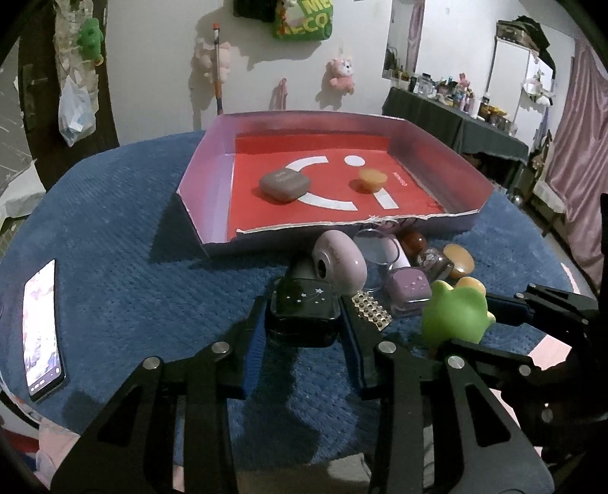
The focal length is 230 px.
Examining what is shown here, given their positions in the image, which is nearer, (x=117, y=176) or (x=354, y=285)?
(x=354, y=285)

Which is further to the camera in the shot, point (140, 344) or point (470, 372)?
point (140, 344)

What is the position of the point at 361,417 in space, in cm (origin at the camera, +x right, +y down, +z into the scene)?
(3.6, 10.7, 11.1)

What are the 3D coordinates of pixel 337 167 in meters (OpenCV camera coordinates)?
(0.052, -0.109, 0.326)

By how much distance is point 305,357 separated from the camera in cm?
14.0

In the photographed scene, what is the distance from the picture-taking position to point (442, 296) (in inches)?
4.25

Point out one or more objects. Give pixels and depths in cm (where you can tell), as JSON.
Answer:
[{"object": "phone", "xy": [40, 331]}, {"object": "red floor", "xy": [253, 211], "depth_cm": 23.8}, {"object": "grey case", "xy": [284, 184], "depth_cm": 24.8}, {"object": "orange lid", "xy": [458, 260], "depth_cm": 18.6}, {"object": "pink oval case", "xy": [340, 260], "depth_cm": 15.0}, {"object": "purple polish bottle", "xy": [409, 291], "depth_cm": 16.0}]

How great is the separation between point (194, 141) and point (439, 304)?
458mm

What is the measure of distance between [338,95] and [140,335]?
1609 mm

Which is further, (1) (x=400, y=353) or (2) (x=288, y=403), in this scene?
(2) (x=288, y=403)

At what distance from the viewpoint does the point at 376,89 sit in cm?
133.3

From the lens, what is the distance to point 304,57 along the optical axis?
108.0 centimetres

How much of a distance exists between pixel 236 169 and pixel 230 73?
1.174 metres

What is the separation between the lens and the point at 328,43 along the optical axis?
1.034 metres

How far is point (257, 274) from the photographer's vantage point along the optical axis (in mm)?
185

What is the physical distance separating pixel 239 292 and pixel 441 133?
4.530ft

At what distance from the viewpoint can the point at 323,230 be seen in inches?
6.95

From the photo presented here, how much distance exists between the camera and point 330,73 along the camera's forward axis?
1.194m
